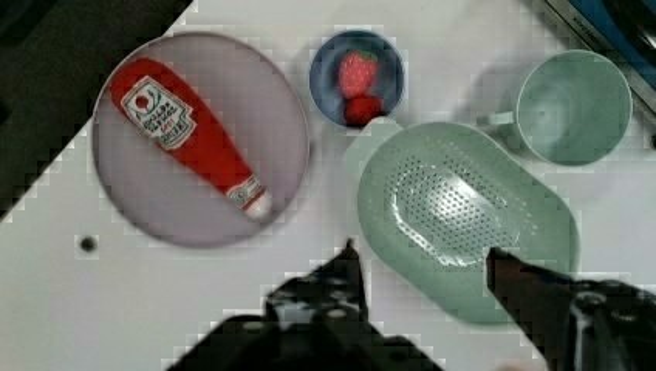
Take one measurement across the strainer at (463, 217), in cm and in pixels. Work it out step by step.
Real size: about 16.7 cm
Opposite edges: (410, 280), (513, 159)
Size in pixels = sqrt((513 - 410)^2 + (280 - 159)^2) = 159 px
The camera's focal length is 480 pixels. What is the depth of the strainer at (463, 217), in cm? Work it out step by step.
Depth = focal length * real size / size in pixels = 480 * 16.7 / 159 = 50.4 cm
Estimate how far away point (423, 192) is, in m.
0.53
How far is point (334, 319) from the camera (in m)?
0.11
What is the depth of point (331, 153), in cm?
57.8
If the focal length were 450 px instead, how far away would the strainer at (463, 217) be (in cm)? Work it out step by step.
Depth = focal length * real size / size in pixels = 450 * 16.7 / 159 = 47.3 cm
